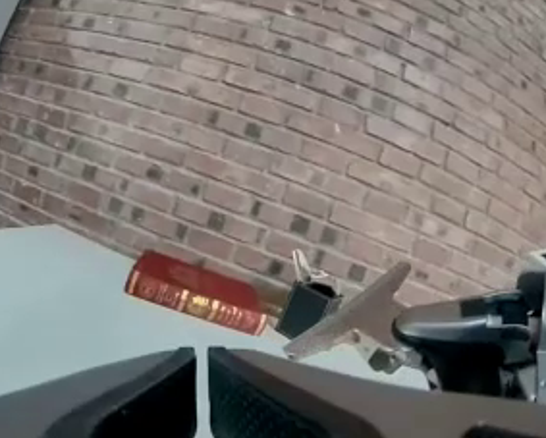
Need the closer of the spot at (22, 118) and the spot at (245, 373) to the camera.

Looks like the spot at (245, 373).

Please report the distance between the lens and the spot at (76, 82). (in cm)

Its depth is about 61.6 cm.

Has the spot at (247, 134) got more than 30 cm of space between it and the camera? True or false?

true

